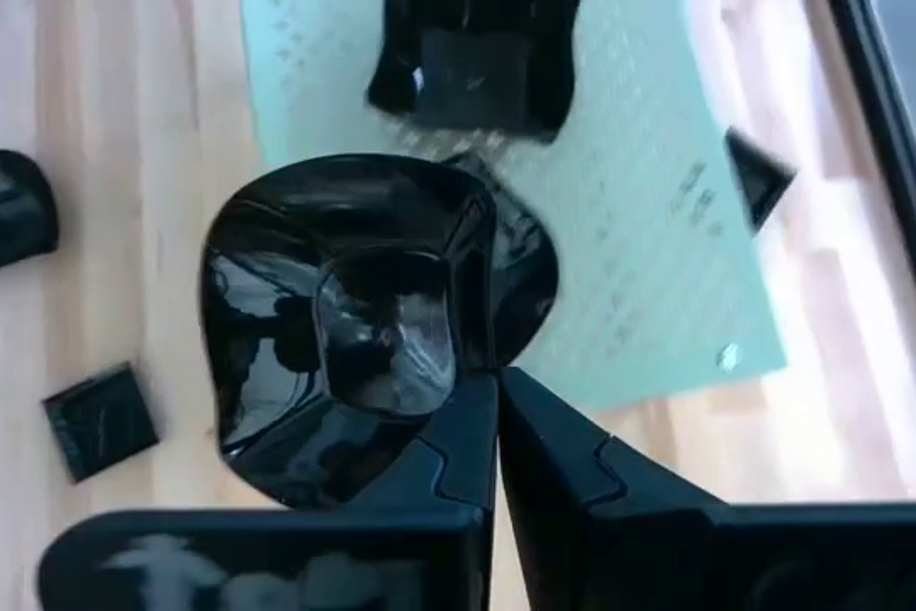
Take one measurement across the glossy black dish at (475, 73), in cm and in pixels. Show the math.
True span ≈ 8.6 cm
Opposite edges: (379, 59), (573, 71)
Apparent span = √((573 − 379)² + (71 − 59)²) = 194 px
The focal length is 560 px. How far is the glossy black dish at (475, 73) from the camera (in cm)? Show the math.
Distance = focal length × true span / apparent span = 560 × 8.6 / 194 = 24.8 cm
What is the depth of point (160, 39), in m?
0.441
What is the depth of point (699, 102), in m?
0.281
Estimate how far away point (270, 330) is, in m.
0.139
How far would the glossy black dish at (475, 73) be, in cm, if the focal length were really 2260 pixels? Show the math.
Distance = focal length × true span / apparent span = 2260 × 8.6 / 194 = 100.2 cm
